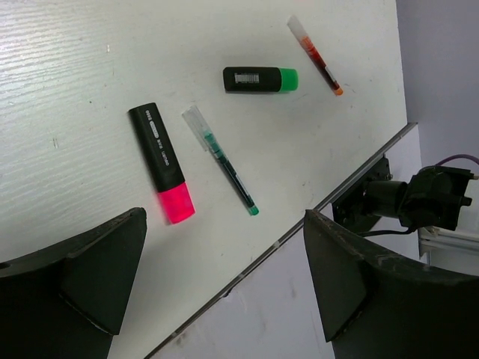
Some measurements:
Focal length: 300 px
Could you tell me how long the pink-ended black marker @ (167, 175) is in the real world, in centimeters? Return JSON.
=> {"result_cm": 10.4}
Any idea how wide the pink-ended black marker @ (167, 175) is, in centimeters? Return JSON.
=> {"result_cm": 2.4}
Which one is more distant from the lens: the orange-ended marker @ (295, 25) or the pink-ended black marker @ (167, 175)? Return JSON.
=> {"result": "orange-ended marker"}
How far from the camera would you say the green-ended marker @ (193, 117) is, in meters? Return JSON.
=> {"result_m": 0.275}
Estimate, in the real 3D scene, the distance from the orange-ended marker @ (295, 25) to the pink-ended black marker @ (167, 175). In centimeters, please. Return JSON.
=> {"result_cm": 26.1}
